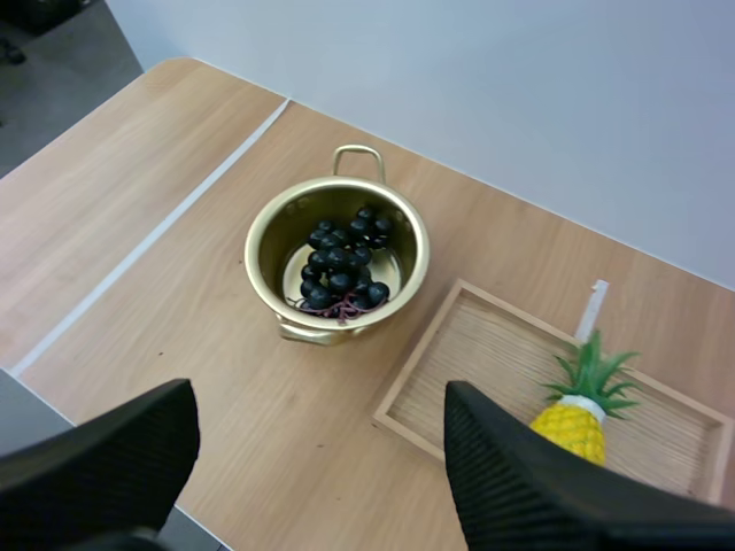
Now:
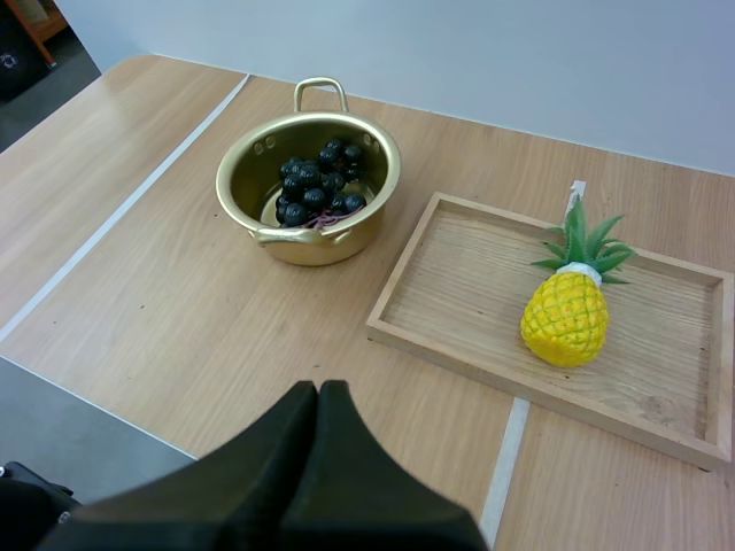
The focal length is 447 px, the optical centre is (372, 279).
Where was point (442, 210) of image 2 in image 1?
[462, 297]
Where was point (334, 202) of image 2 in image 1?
[359, 285]
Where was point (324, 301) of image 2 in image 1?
[335, 376]
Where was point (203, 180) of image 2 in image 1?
[231, 219]
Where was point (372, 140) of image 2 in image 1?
[404, 219]
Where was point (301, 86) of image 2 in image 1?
[341, 150]
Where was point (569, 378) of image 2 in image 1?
hidden
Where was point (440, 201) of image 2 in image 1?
[462, 290]
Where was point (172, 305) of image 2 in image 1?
[190, 357]
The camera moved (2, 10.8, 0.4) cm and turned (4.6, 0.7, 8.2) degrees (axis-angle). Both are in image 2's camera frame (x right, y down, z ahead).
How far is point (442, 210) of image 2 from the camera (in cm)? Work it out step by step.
Same point in image 1: (462, 297)
Lens distortion: small
Corrected for the turn = (462, 297) rotated by (-4.6, -0.7, -8.2) degrees = (461, 320)
Shift in y = 320 - 210 = 110 px
Pixels from centre = 320 - 279 = 41 px
Depth = (focal length * move down - pixels from centre * move ahead) / shift = (447 * 10.8 - 41 * 0.4) / 110 = (4827.6 - 16.4) / 110 = 4811.2 / 110 = 43.7 cm
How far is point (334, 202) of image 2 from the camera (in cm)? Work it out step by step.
Same point in image 1: (359, 285)
Lens distortion: small
Corrected for the turn = (359, 285) rotated by (-4.6, -0.7, -8.2) degrees = (357, 323)
Shift in y = 323 - 202 = 121 px
Pixels from centre = 323 - 279 = 44 px
Depth = (focal length * move down - pixels from centre * move ahead) / shift = (447 * 10.8 - 44 * 0.4) / 121 = (4827.6 - 17.6) / 121 = 4810 / 121 = 39.8 cm
